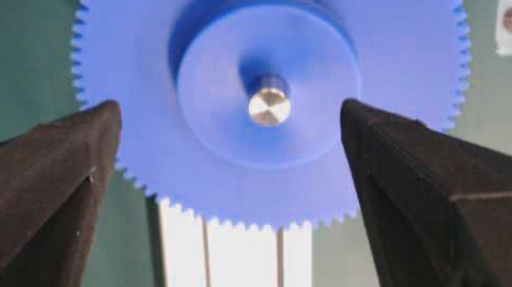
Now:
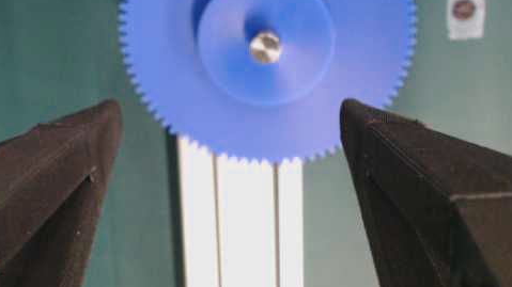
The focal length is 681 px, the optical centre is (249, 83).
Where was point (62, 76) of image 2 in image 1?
[14, 105]
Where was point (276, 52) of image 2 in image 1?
[283, 109]
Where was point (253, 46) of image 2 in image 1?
[253, 105]
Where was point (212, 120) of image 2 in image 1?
[200, 182]
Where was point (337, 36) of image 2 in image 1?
[363, 80]
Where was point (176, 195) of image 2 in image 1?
[161, 241]
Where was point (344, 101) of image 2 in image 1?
on the gripper
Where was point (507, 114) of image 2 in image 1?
out of view
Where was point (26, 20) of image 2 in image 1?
out of view
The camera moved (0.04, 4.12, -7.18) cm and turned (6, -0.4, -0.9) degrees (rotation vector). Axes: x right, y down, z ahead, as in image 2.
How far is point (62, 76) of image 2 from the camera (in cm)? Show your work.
Match in image 1: (14, 105)
Lens distortion: small
With the camera's turn undone = (14, 105) rotated by (-6, 0.4, 0.9) degrees = (16, 173)
Parallax in y = 173 - 76 = 97 px
Pixels from centre = 173 - 83 = 90 px
Depth = (focal length * move down - pixels from centre * move ahead) / parallax = (681 * 4.12 - 90 * (-7.18)) / 97 = (2805.72 - (-646.2)) / 97 = 3451.92 / 97 = 35.6 cm
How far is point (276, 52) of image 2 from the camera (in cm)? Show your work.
Match in image 1: (283, 109)
Lens distortion: small
With the camera's turn undone = (283, 109) rotated by (-6, 0.4, 0.9) degrees = (287, 182)
Parallax in y = 182 - 52 = 130 px
Pixels from centre = 182 - 83 = 99 px
Depth = (focal length * move down - pixels from centre * move ahead) / parallax = (681 * 4.12 - 99 * (-7.18)) / 130 = (2805.72 - (-710.82)) / 130 = 3516.54 / 130 = 27.1 cm
